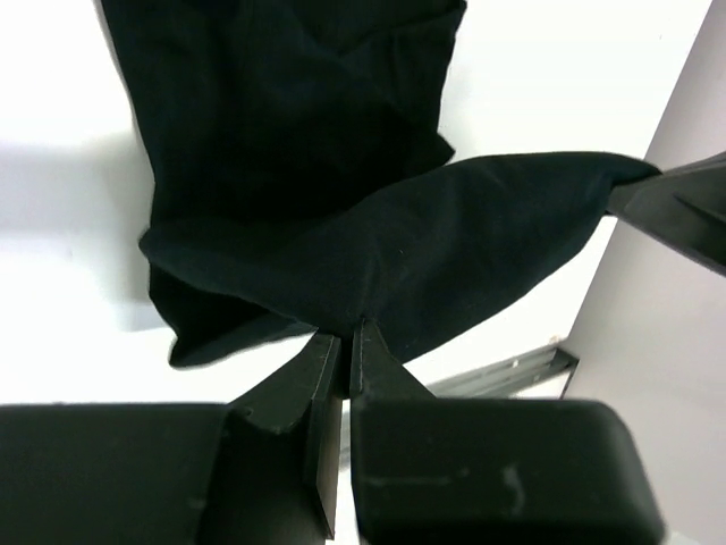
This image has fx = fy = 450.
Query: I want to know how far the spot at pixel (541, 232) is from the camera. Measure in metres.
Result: The spot at pixel (541, 232) appears at a camera distance of 0.219 metres.
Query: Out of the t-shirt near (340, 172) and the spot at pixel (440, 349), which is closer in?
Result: Measured from the camera, the closer of the t-shirt near (340, 172) and the spot at pixel (440, 349) is the t-shirt near (340, 172).
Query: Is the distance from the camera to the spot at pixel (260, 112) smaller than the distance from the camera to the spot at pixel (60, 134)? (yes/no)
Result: no
